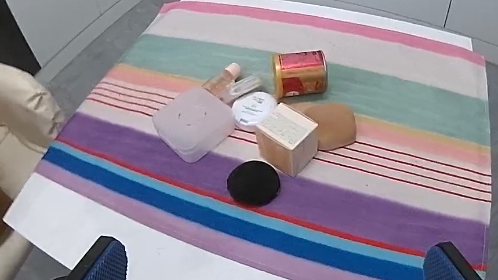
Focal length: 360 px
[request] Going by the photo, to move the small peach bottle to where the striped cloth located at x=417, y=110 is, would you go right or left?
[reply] Right.
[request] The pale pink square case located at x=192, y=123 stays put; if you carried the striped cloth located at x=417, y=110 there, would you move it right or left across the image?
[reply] Left.
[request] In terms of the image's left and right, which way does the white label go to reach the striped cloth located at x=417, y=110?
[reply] Right.
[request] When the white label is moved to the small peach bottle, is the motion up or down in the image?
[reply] Up.
